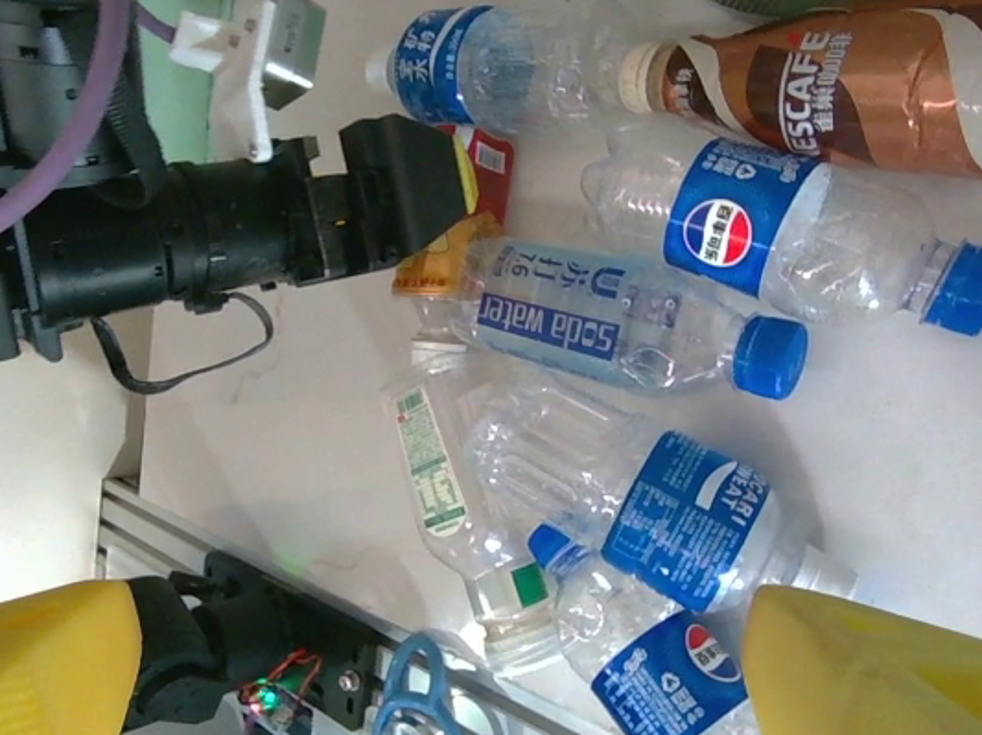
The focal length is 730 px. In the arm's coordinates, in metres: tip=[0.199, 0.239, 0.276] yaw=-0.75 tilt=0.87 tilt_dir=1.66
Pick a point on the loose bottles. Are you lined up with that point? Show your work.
Loose bottles: at (638, 334)
Where the gripper would land if lowered straight down: (870, 480)
Error right in the picture ≈ -0.072 m
Error up in the picture ≈ 0.060 m
Picture right, in the arm's axes = (cos(yaw), sin(yaw)) = (cos(-0.75), sin(-0.75)) = (0.732, -0.682)
Picture up, in the arm's axes = (-sin(yaw), cos(yaw)) = (0.682, 0.732)
Move = error right × picture right + error up × picture up = -0.072 × (0.732, -0.682) + 0.060 × (0.682, 0.732) = (-0.012, 0.093) m
Goal = tip + move = (0.199, 0.239) + (-0.012, 0.093) = (0.187, 0.332) m
Distance to move = √((-0.012)² + 0.093²) = 0.094 m
Lined up (within 0.02 m)? 0.094 ≥ 0.02, so no
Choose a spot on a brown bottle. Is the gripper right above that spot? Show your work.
Brown bottle: at (841, 76)
Where the gripper would land if lowered straight down: (870, 480)
Error right in the picture ≈ 0.008 m, ignoring height (the point only appears left of the landing spot because of the viewpoint)
Error up in the picture ≈ 0.144 m
Picture right, in the arm's axes = (cos(yaw), sin(yaw)) = (cos(-0.75), sin(-0.75)) = (0.732, -0.682)
Picture up, in the arm's axes = (-sin(yaw), cos(yaw)) = (0.682, 0.732)
Move = error right × picture right + error up × picture up = 0.008 × (0.732, -0.682) + 0.144 × (0.682, 0.732) = (0.104, 0.100) m
Goal = tip + move = (0.199, 0.239) + (0.104, 0.100) = (0.303, 0.339) m
Distance to move = √(0.104² + 0.100²) = 0.144 m
Lined up (within 0.02 m)? 0.144 ≥ 0.02, so no
